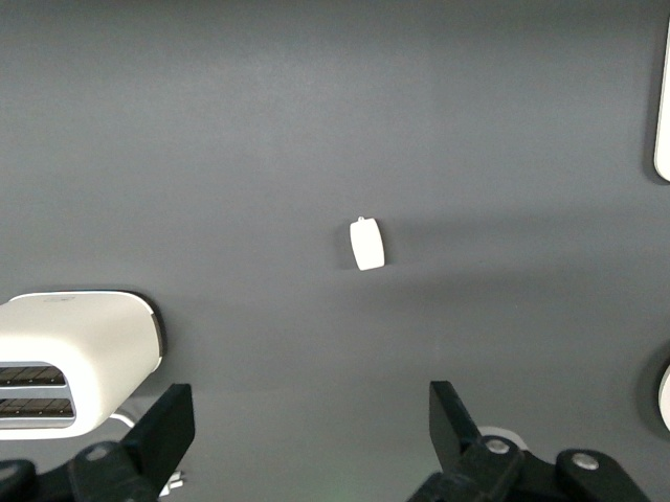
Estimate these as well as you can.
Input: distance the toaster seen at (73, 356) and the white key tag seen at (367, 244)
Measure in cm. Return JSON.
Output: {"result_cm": 35.6}
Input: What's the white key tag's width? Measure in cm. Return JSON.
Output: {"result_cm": 3.7}
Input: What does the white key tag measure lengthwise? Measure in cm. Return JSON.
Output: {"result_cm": 6.7}
